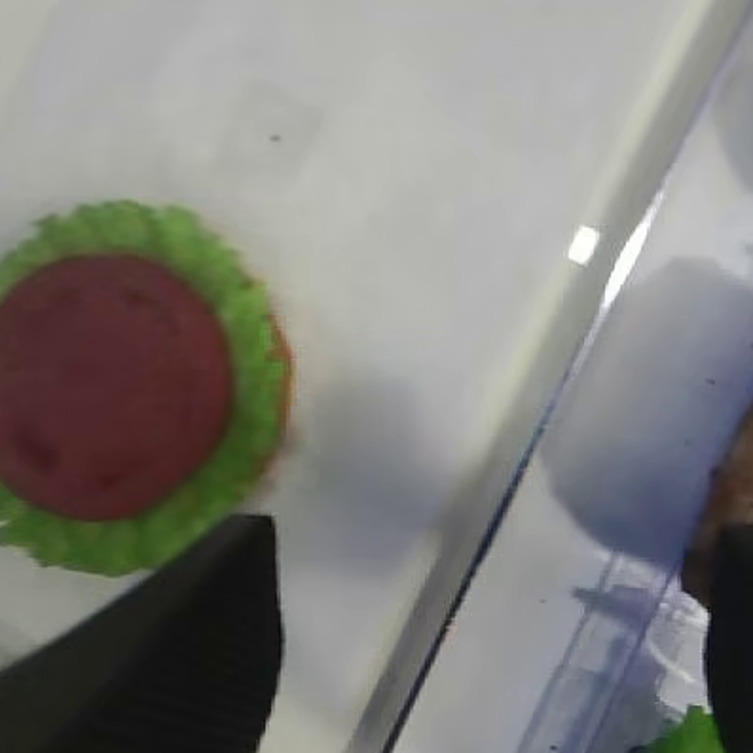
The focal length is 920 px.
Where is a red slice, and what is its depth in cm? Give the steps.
Location: (99, 359)
Endpoints: (3, 481), (192, 292)
Size in the image = sqrt((192 - 3)^2 + (481 - 292)^2) = 267 px
Actual size: about 8.3 cm
Distance = focal length * actual size / size in the image = 920 * 8.3 / 267 = 28.6 cm
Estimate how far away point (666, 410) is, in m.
0.286
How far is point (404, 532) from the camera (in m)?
0.297
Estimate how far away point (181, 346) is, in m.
0.280
